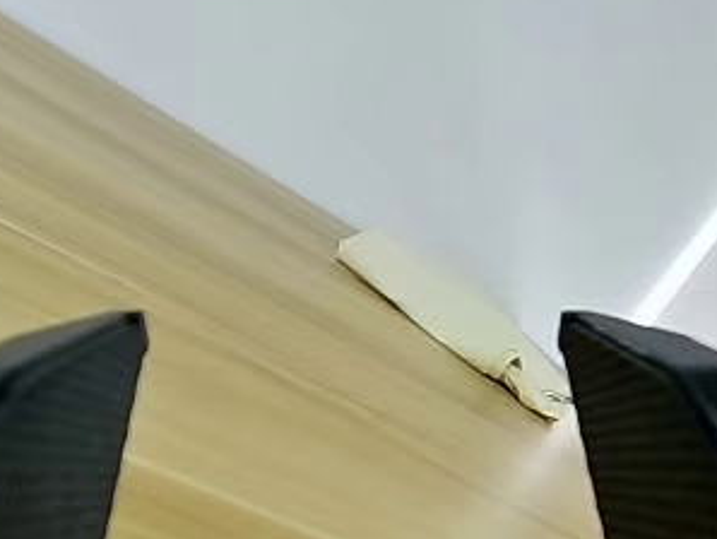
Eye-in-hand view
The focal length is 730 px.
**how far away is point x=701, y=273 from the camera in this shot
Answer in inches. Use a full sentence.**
Point x=701, y=273 lies at roughly 33.0 in from the camera.

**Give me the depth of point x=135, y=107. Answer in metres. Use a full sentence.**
The camera is separated from point x=135, y=107 by 0.585 m.

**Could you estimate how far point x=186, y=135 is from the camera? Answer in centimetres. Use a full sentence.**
Point x=186, y=135 sits 61.1 cm from the camera.

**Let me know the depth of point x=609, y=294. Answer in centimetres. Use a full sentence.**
From where the picture was taken, point x=609, y=294 is about 84.7 cm away.

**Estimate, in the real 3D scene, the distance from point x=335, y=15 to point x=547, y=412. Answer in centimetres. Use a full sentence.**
distance from point x=335, y=15 to point x=547, y=412 is roughly 37.4 cm

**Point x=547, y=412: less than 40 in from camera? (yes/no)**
Yes.

